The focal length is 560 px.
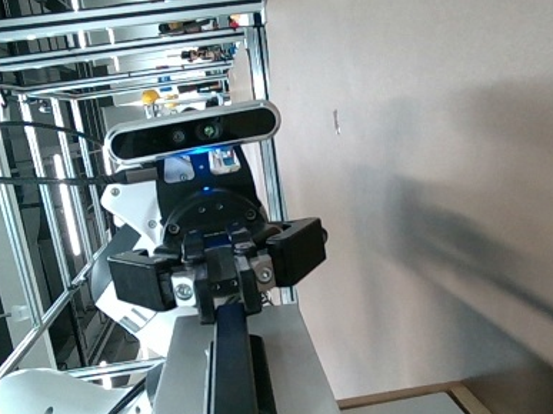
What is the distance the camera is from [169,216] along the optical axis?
0.34 meters

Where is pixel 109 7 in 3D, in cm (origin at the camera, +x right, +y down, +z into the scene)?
(-37.4, -44.4, 127.4)

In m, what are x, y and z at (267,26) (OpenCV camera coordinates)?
(-0.018, -0.396, 1.251)

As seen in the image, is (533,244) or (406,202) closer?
(533,244)

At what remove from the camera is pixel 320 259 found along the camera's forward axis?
0.34 metres

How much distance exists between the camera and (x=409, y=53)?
41.8 cm

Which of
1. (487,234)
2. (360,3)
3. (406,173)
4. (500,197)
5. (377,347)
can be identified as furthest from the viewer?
(377,347)

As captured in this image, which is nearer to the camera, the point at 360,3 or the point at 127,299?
the point at 127,299

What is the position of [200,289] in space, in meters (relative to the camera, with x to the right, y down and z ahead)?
(-0.037, 0.040, 0.266)

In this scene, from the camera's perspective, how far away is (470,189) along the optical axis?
340mm

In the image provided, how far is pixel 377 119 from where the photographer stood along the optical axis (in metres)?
0.52

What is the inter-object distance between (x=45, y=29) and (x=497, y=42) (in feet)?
3.90

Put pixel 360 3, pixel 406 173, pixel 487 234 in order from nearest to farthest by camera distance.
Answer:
pixel 487 234 → pixel 406 173 → pixel 360 3

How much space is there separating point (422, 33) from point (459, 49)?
0.06 meters

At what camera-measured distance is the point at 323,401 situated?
0.21m

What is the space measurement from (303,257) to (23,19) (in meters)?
1.18

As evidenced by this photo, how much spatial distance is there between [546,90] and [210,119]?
0.18 metres

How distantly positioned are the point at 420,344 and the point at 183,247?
10.37 inches

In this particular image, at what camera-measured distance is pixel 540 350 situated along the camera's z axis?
0.911 ft

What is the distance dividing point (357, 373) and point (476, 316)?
17.29 inches

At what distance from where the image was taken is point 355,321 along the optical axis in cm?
73.7

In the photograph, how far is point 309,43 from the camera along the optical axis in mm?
801
